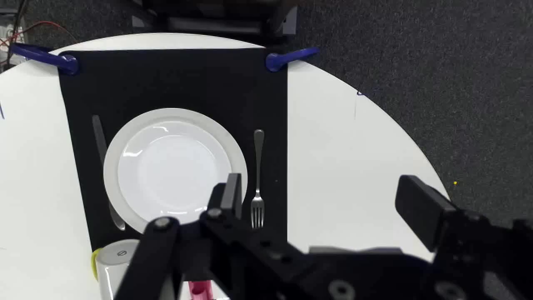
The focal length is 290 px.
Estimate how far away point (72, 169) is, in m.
0.505
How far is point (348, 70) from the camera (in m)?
1.272
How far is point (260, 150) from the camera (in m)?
0.516
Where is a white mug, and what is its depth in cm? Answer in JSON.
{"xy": [113, 260], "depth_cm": 47.5}
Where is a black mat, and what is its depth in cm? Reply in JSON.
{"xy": [175, 79], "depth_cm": 47.8}
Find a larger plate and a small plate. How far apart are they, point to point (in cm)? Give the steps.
Larger plate: at (111, 175), depth ≈ 48.5 cm
Small plate: at (175, 166), depth ≈ 50.1 cm
Offset in the image plane ≈ 10.4 cm
Depth offset = 50.1 - 48.5 = 1.6 cm
Distance = √(offset in the image plane² + depth offset²) = √(10.4² + 1.6²) = 10.5 cm
